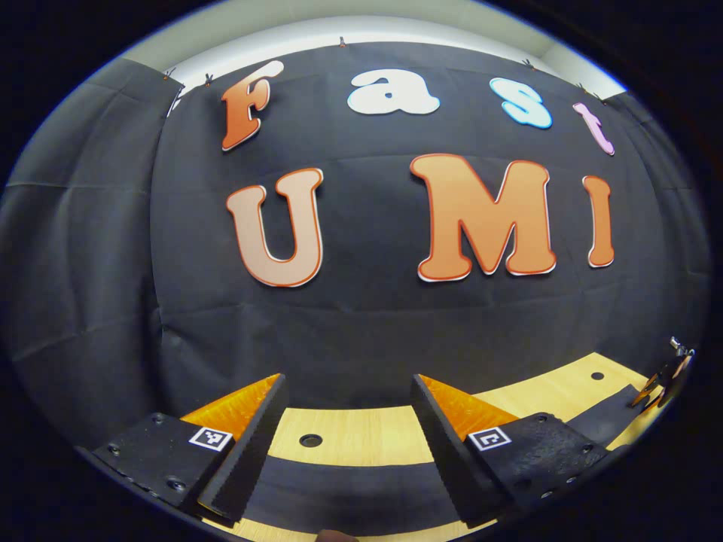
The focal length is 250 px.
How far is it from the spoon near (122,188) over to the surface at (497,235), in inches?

No spoon visible

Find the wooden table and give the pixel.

(357,436)

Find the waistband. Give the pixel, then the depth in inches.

Waistband not visible

